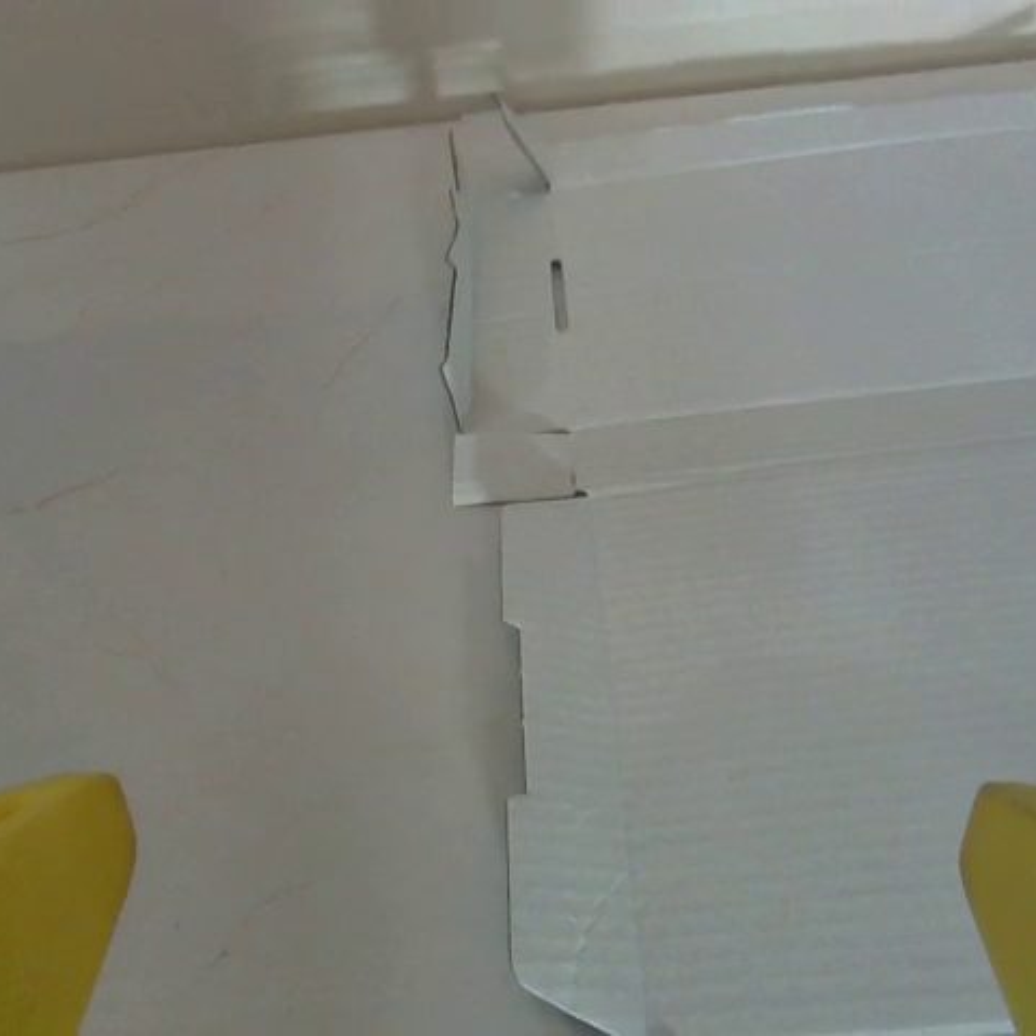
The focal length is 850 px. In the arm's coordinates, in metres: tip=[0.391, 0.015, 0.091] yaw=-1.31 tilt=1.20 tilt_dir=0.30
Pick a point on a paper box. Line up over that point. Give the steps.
Paper box: pixel (866, 648)
Where the gripper would land: (593, 991)
Offset right in the image ~ 0.064 m
Offset up in the image ~ 0.068 m
Image right, in the arm's axes = (cos(yaw), sin(yaw)) = (cos(-1.31), sin(-1.31)) = (0.258, -0.966)
Image up, in the arm's axes = (-sin(yaw), cos(yaw)) = (0.966, 0.258)
Move = offset right * image right + offset up * image up = 0.064 * (0.258, -0.966) + 0.068 * (0.966, 0.258) = (0.082, -0.044) m
Goal = tip + move = (0.391, 0.015) + (0.082, -0.044) = (0.473, -0.029) m
Length of the move = sqrt(0.082**2 + (-0.044)**2) = 0.093 m
Lined up already (within 0.02 m)? 0.093 >= 0.02, so no
